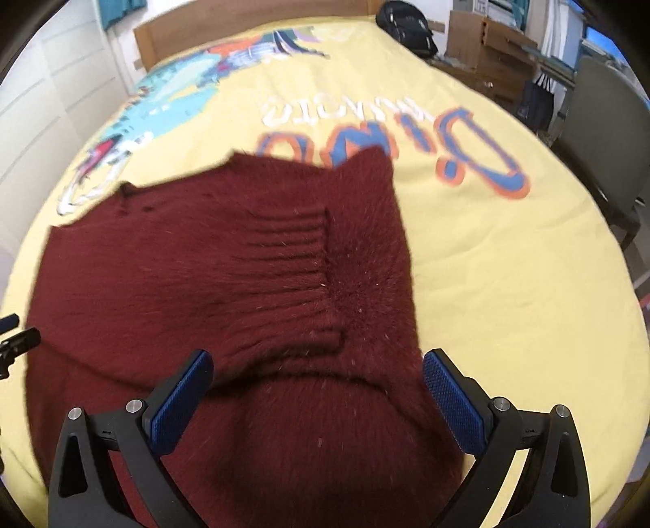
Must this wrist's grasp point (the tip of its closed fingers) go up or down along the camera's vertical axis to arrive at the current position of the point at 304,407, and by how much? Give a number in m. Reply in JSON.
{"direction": "down", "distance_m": 0.040}

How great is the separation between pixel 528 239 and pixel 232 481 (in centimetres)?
31.7

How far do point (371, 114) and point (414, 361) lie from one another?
343 millimetres

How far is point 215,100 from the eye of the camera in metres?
0.43

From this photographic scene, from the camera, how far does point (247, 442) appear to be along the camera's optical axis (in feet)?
0.41

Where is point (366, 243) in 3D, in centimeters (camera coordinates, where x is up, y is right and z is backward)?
(2.3, 3.0, -16.3)

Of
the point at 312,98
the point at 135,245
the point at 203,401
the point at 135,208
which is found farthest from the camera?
the point at 312,98

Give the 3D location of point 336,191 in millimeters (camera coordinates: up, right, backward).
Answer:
(67, 12, -186)

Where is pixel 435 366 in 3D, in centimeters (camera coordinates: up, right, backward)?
(-3.8, 4.9, -9.5)

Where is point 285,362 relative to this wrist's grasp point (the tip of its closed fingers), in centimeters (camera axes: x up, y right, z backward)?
(-1.3, -2.2, -1.2)

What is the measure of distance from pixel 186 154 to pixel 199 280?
0.793 feet

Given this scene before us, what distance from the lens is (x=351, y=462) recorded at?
116 mm

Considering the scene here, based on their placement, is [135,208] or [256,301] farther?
[135,208]

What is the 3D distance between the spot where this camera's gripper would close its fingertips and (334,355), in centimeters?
1.4

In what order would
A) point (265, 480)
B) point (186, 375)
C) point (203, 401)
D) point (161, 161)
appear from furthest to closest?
point (161, 161) → point (203, 401) → point (265, 480) → point (186, 375)

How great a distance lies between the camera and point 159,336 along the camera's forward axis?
6.08 inches

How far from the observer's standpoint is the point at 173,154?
0.992 feet

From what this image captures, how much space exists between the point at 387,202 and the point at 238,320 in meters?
0.13

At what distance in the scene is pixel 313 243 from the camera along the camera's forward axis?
0.552 feet

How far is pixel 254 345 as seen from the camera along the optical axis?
0.15 meters

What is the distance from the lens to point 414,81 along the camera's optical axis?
42.7cm

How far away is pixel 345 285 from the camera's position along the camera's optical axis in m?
0.16

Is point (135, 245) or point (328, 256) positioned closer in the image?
point (328, 256)

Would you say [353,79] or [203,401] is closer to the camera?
[203,401]

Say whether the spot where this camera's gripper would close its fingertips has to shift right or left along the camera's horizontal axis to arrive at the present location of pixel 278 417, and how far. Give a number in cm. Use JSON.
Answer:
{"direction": "left", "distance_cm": 2.6}

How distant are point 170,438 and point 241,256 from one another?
13.2cm

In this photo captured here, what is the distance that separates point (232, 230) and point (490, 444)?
7.89 inches
